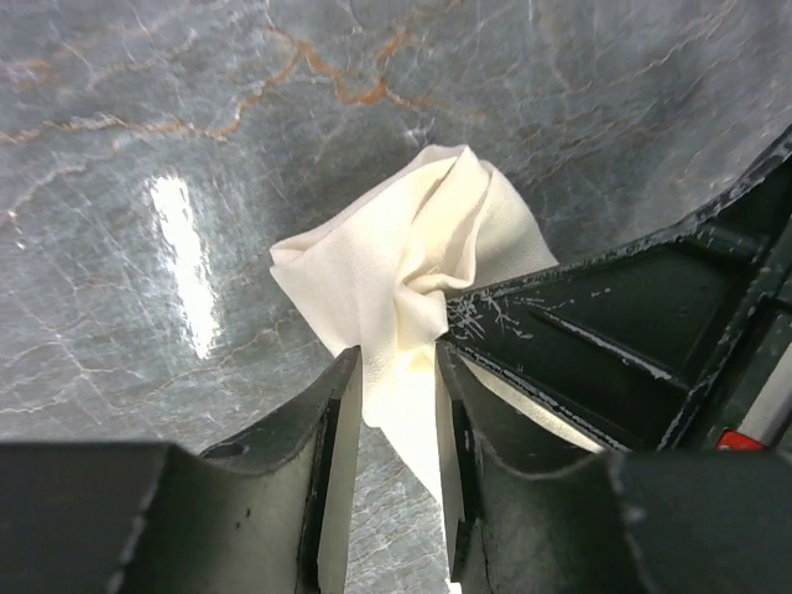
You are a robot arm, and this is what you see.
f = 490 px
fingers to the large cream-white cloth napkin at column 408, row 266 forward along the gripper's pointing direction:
0.030 m
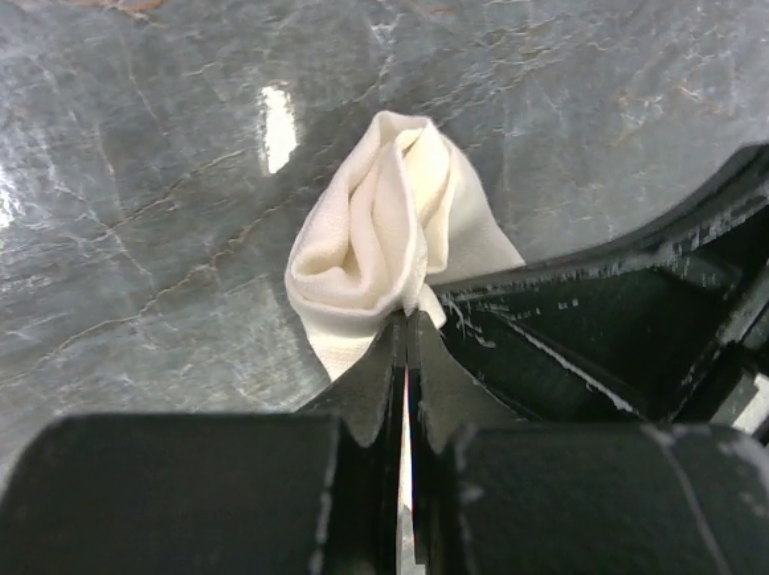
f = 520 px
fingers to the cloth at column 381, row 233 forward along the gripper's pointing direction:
0.017 m
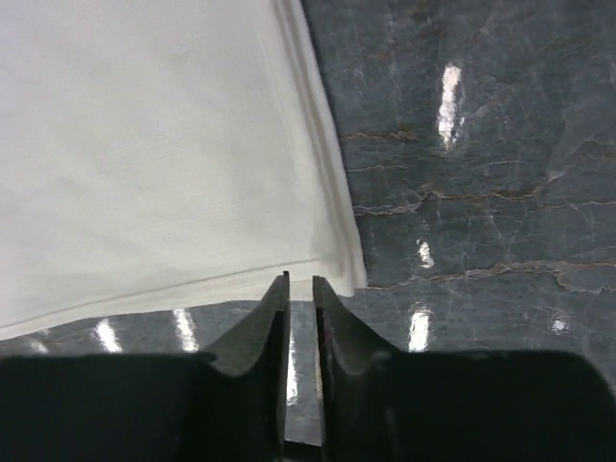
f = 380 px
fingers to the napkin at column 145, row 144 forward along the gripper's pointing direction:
0.058 m
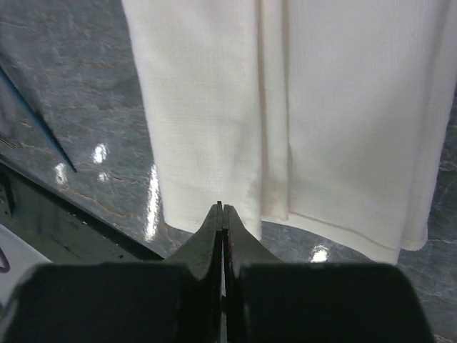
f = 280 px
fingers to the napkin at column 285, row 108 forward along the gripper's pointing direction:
0.037 m
